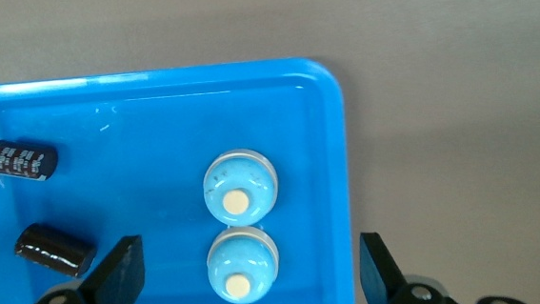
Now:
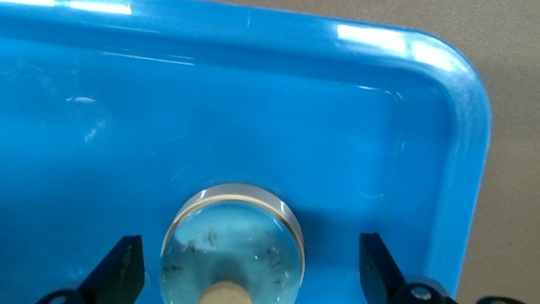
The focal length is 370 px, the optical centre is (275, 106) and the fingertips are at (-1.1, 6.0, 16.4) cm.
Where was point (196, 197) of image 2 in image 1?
[216, 159]
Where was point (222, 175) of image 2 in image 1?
[227, 146]
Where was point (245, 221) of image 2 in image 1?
[240, 163]
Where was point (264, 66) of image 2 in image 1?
[233, 87]
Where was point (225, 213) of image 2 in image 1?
[230, 162]
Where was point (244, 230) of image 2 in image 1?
[240, 167]
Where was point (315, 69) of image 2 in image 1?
[258, 83]
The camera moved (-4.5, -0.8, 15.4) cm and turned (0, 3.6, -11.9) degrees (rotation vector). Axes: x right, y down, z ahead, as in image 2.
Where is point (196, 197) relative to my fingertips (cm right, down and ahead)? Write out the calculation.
Match in image 1: (216, 159)
Lens distortion: small
Corrected for the turn = (216, 159) rotated by (0, -3.6, 11.9) degrees = (182, 144)
Shift in y = 144 - 197 = -53 px
Pixels from centre = 144 - 106 = 38 px
Depth = (focal length × move down - pixels from centre × move ahead) / shift = (370 × (-0.8) - 38 × 15.4) / (-53) = (-296 - 585.2) / (-53) = -881.2 / (-53) = 16.6 cm
Right of the camera = (x - centre x) × depth / focal length = (196 - 275) × 16.6 / 370 = -3.5 cm
Down from the camera = (y - centre y) × depth / focal length = (197 - 106) × 16.6 / 370 = 4.1 cm
From the fingertips = (right, down, depth) - fingertips = (-3.5, 4.1, 16.6) - (-1.1, 6.0, 16.4) = (-2.4, -1.9, 0.2) cm
Would closing now pinch that exact spot? no
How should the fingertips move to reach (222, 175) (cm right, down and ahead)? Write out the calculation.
Match in image 1: (227, 146)
Lens distortion: small
Corrected for the turn = (227, 146) rotated by (0, -3.6, 11.9) degrees = (196, 133)
Shift in y = 133 - 175 = -42 px
Pixels from centre = 133 - 106 = 27 px
Depth = (focal length × move down - pixels from centre × move ahead) / shift = (370 × (-0.8) - 27 × 15.4) / (-42) = (-296 - 415.8) / (-42) = -711.8 / (-42) = 16.9 cm
Right of the camera = (x - centre x) × depth / focal length = (222 - 275) × 16.9 / 370 = -2.4 cm
Down from the camera = (y - centre y) × depth / focal length = (175 - 106) × 16.9 / 370 = 3.2 cm
From the fingertips = (right, down, depth) - fingertips = (-2.4, 3.2, 16.9) - (-1.1, 6.0, 16.4) = (-1.3, -2.8, 0.5) cm
Would closing now pinch that exact spot? no
